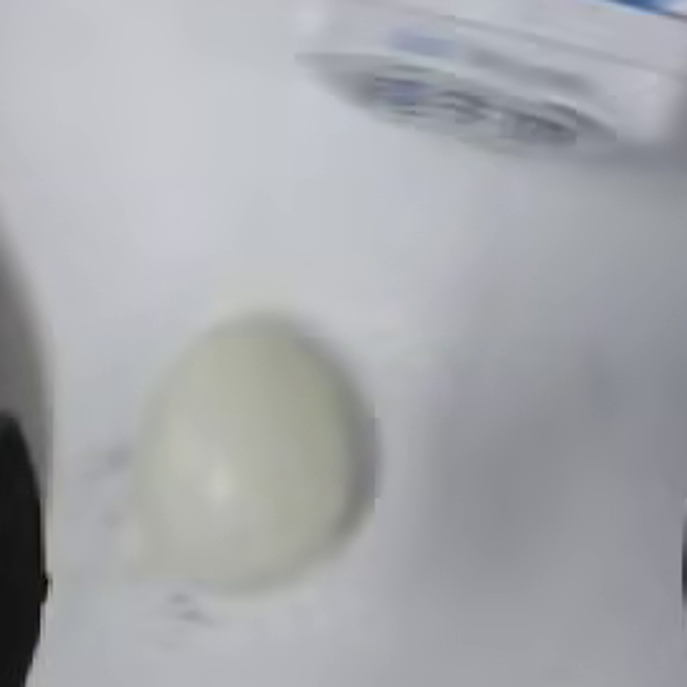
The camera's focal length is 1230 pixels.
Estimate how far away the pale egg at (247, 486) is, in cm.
26.6
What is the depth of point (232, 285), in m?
0.290
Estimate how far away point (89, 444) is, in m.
0.295
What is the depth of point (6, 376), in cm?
29.7
